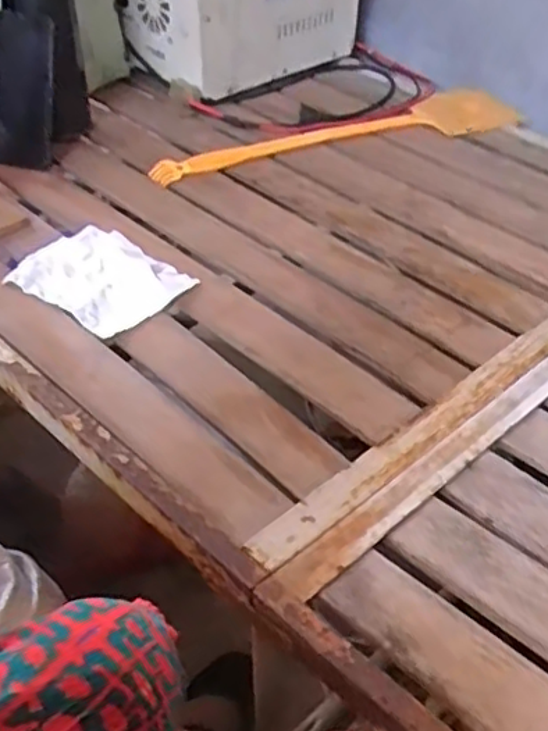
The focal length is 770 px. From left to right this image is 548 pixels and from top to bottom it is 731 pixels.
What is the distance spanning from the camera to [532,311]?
0.780 metres

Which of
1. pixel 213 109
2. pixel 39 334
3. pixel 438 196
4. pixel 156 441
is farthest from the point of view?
pixel 213 109

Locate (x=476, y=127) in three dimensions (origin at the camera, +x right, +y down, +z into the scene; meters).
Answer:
(0.267, -0.311, 1.056)

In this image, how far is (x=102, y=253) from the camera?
2.607ft

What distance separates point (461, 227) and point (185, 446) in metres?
0.471

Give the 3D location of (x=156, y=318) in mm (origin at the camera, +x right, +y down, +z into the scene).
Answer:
(-113, -43, 756)

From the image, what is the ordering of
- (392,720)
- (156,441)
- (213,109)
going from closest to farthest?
1. (392,720)
2. (156,441)
3. (213,109)

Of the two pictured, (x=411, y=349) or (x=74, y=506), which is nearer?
(x=411, y=349)

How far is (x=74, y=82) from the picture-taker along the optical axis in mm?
948

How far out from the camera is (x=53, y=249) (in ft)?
2.602

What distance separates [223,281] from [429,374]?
23.0cm

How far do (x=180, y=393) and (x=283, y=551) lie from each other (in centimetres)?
19.0

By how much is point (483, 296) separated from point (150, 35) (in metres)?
0.625

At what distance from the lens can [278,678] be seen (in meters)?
0.590

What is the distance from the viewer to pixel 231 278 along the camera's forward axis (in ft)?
2.637

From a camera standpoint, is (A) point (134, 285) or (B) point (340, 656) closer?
(B) point (340, 656)

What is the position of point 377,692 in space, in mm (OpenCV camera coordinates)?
(65, 204, 464)

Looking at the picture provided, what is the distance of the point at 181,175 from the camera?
93.3 centimetres

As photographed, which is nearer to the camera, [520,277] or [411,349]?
[411,349]

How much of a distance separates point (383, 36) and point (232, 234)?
56.5 centimetres

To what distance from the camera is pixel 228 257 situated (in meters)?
0.815

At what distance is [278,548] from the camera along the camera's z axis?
1.820 feet

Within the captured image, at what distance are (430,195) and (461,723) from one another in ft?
2.149
